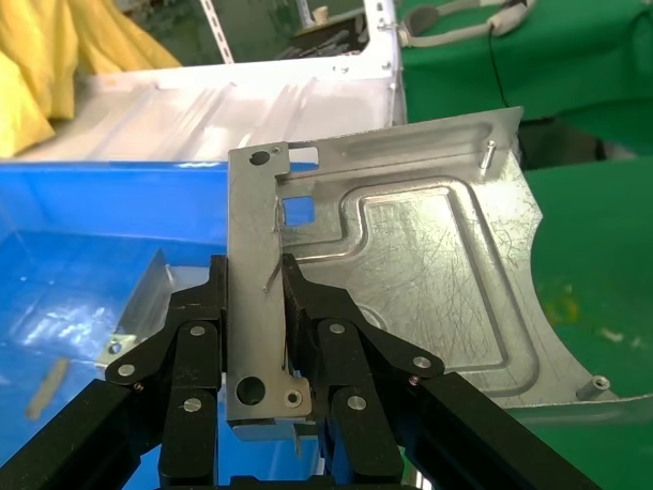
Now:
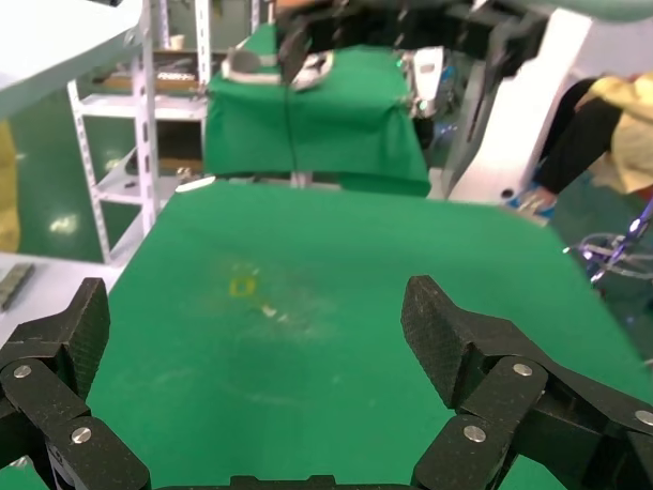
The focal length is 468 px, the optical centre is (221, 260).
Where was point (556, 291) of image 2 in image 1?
out of view
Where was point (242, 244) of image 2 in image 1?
[537, 255]
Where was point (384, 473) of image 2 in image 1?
out of view
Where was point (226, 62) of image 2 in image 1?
[403, 29]
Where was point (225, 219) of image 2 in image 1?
hidden
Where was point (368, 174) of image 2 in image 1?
[611, 104]
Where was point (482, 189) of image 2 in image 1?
out of view
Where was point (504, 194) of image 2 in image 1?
out of view
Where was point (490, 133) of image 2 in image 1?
out of view
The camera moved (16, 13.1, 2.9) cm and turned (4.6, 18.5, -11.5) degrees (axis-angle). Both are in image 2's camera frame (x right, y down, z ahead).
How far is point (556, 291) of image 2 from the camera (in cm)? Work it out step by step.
Same point in image 1: out of view, so can't triangulate
Depth by eye ~ 59.4 cm
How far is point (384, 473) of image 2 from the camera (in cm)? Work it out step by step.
Same point in image 1: out of view, so can't triangulate
Depth by eye ~ 38.8 cm
